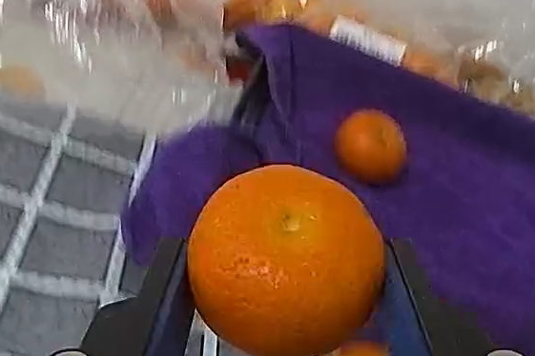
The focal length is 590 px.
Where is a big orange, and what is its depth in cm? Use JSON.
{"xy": [286, 253], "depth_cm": 10.1}
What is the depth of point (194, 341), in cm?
20.7
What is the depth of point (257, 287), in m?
0.10
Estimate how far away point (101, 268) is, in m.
0.22
